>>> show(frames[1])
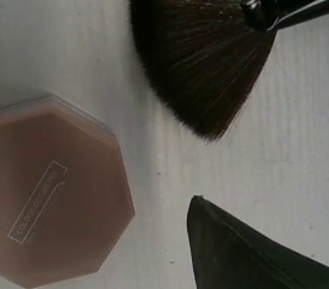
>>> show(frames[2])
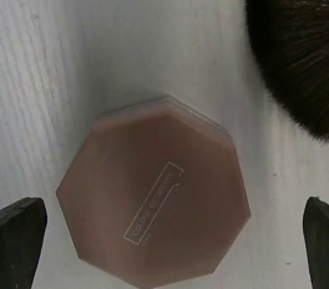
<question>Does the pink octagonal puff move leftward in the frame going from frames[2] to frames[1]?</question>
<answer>Yes</answer>
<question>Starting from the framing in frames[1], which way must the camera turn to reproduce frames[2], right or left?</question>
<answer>Left</answer>
